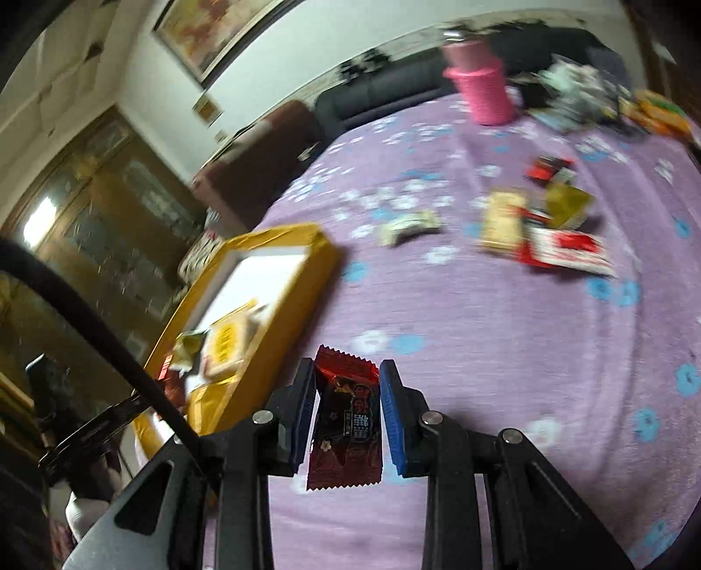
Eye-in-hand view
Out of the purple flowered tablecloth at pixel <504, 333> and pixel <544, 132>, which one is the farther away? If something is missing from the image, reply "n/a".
pixel <544, 132>
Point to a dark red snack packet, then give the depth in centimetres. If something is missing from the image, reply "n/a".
<345, 421>, 9.7 cm
